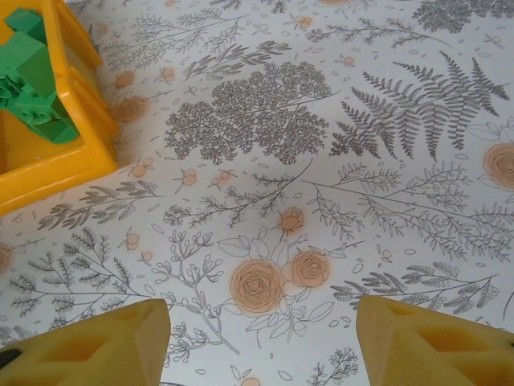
(1) If this image were split down the middle into two tiles, which tile would hold the green lego at column 24, row 20, left or right?
Solution: left
(2) If the image were flipped top to bottom before planning, on which side, left or right, would the green lego at column 24, row 20 appear?
Solution: left
